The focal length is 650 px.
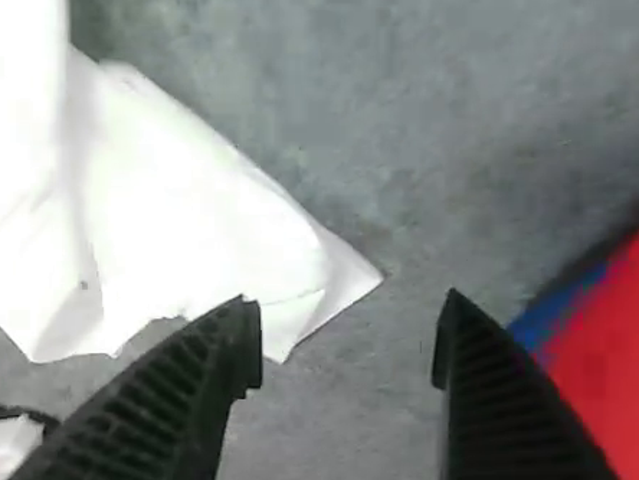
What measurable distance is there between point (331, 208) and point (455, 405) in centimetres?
8.9

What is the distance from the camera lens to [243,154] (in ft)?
0.568

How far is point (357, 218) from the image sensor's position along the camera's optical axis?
181 mm

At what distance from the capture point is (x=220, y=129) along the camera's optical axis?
0.556ft

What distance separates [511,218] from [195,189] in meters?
0.086

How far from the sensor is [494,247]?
182mm

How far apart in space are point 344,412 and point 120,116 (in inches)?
4.99

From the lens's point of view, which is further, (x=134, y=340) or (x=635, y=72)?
(x=134, y=340)

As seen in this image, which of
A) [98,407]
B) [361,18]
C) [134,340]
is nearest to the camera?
[98,407]

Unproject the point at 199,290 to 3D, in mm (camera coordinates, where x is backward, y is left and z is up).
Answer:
(-199, 37, -15)

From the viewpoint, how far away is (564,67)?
0.151m

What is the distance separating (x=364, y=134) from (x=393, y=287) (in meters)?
0.051

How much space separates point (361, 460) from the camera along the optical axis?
0.802ft

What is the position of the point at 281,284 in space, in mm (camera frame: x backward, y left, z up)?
(-192, 11, -13)

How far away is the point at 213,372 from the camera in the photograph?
10.7 centimetres

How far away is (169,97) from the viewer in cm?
16.6

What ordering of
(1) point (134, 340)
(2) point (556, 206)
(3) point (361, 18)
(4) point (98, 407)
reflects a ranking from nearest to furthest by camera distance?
(4) point (98, 407) → (3) point (361, 18) → (2) point (556, 206) → (1) point (134, 340)

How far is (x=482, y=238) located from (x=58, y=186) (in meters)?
0.120

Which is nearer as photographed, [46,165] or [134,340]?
[46,165]

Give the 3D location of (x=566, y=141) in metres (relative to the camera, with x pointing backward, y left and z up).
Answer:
(-0.162, -0.060, 0.024)

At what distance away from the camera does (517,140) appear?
163mm

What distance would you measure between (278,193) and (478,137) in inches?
2.12

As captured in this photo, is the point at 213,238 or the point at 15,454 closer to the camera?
the point at 213,238
